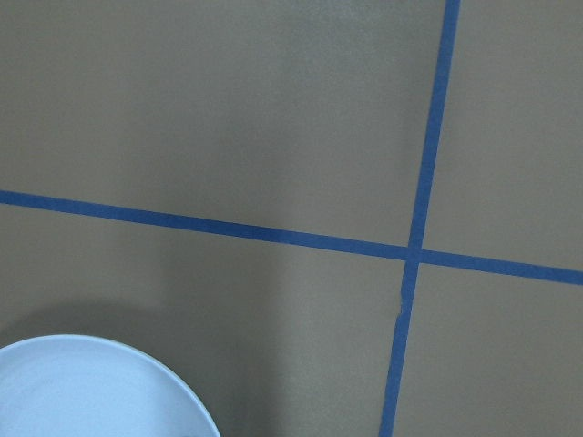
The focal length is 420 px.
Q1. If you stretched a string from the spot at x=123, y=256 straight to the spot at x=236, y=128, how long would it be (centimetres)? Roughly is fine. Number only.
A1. 13

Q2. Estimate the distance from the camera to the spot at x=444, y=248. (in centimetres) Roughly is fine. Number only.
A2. 30

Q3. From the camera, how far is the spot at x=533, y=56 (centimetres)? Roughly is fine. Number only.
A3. 29

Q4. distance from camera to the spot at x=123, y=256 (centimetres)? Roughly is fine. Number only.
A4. 31

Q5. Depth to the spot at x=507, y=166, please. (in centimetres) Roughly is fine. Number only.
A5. 30

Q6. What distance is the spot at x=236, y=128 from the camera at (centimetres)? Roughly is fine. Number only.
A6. 31

